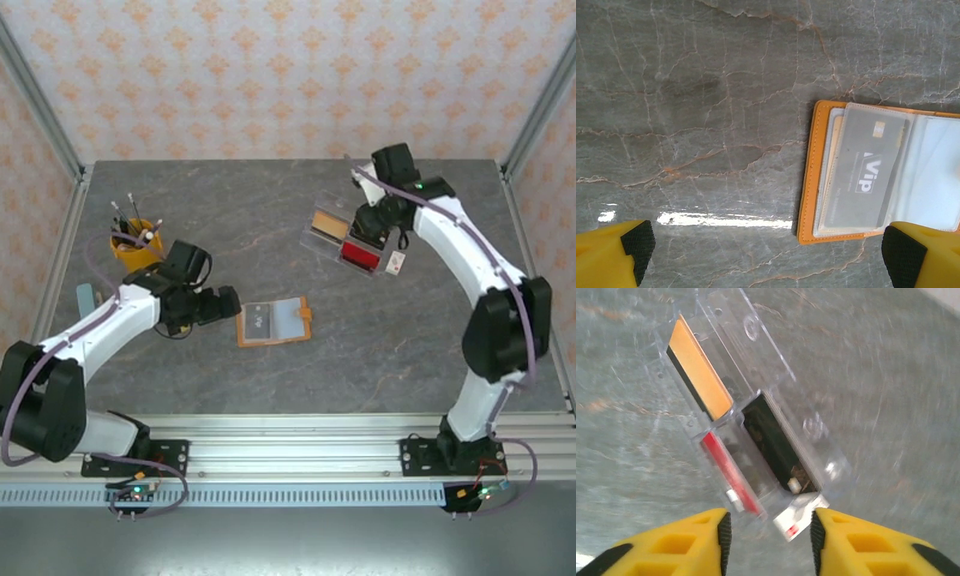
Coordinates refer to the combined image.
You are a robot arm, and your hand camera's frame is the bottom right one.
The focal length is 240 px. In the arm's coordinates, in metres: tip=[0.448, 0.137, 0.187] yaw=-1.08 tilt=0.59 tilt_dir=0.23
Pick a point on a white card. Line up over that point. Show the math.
White card: pixel (801, 519)
Where the gripper would land: (748, 485)
Gap right in the image ≈ 0.060 m
Gap up in the image ≈ -0.042 m
Image right, in the arm's axes = (cos(yaw), sin(yaw)) = (cos(-1.08), sin(-1.08)) = (0.471, -0.882)
Image up, in the arm's axes = (-sin(yaw), cos(yaw)) = (0.882, 0.471)
Move = gap right · image right + gap up · image up = 0.060 · (0.471, -0.882) + (-0.042) · (0.882, 0.471) = (-0.009, -0.073) m
Target = tip + move = (0.448, 0.137) + (-0.009, -0.073) = (0.439, 0.064) m
Distance to move = √((-0.009)² + (-0.073)²) = 0.074 m
Lined up already (within 0.02 m)? 0.074 ≥ 0.02, so no
